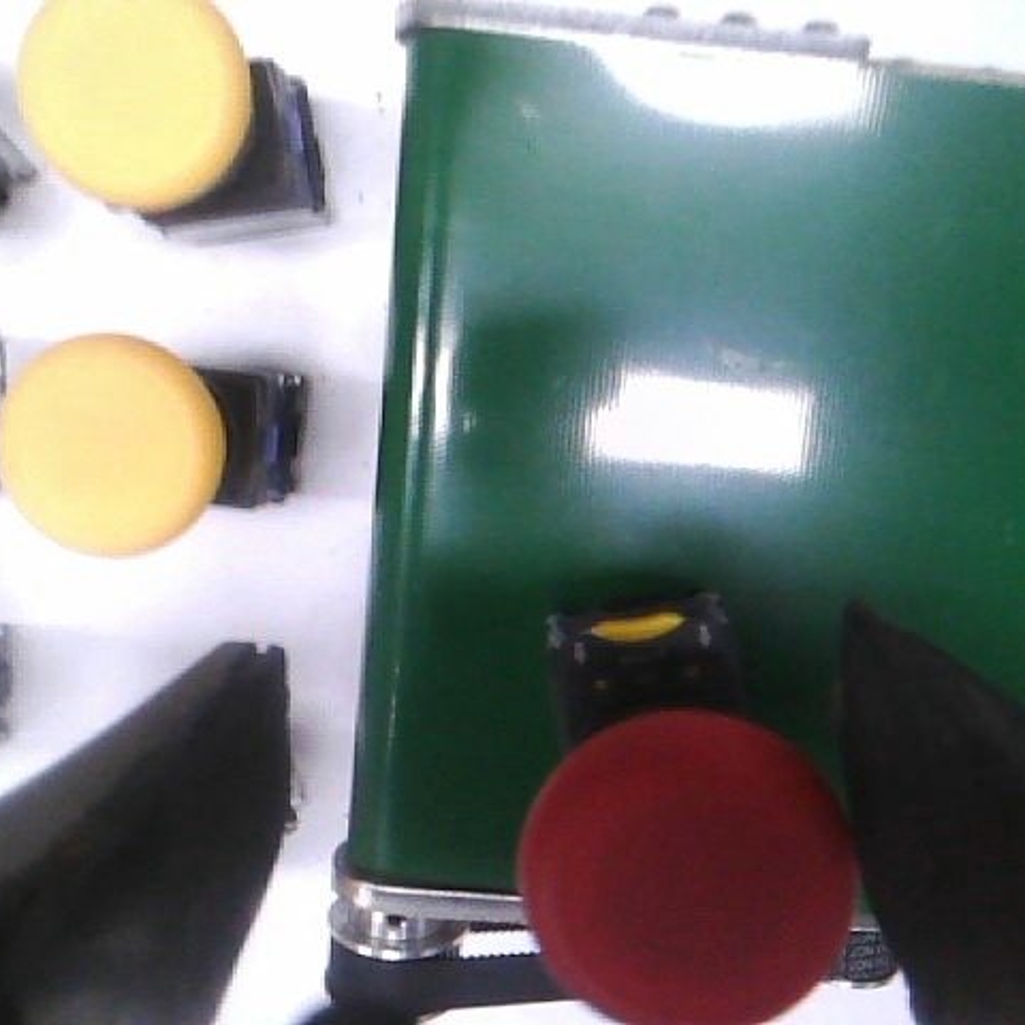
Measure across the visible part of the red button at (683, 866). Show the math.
True size: about 3.9 cm
Endpoints: (519, 866), (857, 866)
Apparent size = 857 - 519 = 338 px
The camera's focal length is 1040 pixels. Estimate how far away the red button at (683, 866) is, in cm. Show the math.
Depth = focal length * true size / apparent size = 1040 * 3.9 / 338 = 12.0 cm
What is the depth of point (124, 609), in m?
0.260
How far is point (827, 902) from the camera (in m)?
0.118
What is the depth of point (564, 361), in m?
0.186
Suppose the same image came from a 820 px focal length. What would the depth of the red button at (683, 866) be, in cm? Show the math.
Depth = focal length * true size / apparent size = 820 * 3.9 / 338 = 9.5 cm
